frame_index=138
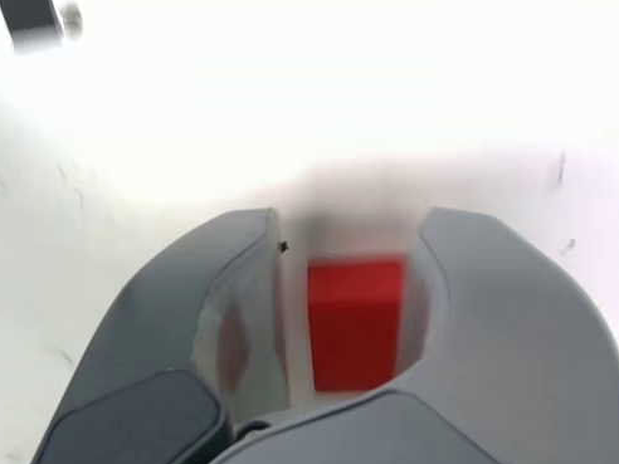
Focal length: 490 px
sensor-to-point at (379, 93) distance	7 inches
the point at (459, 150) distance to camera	8 inches
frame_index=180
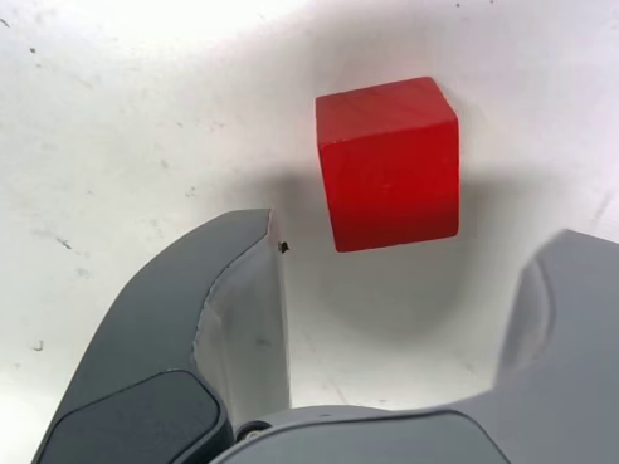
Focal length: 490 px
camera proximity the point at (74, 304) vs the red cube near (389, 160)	the red cube near (389, 160)
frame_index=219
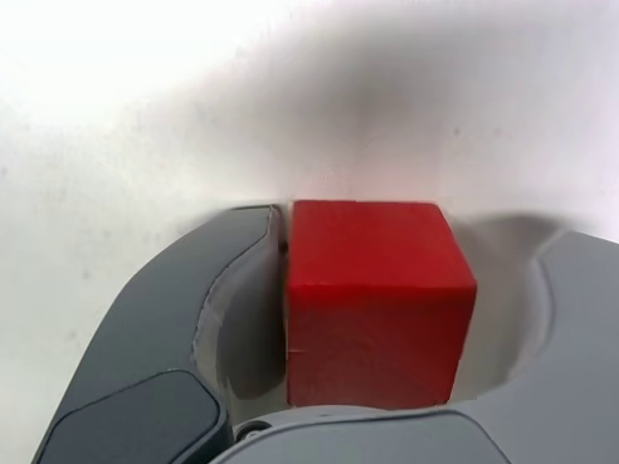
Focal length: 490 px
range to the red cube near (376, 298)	4 inches
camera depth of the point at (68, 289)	6 inches
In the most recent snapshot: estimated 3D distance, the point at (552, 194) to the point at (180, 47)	4 inches
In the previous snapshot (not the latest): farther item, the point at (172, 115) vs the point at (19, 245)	the point at (19, 245)
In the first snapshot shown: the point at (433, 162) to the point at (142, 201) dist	5 inches
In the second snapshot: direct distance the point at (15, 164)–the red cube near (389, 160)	6 inches
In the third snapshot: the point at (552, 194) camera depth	5 inches
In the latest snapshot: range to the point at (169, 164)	5 inches
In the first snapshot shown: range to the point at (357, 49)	7 inches
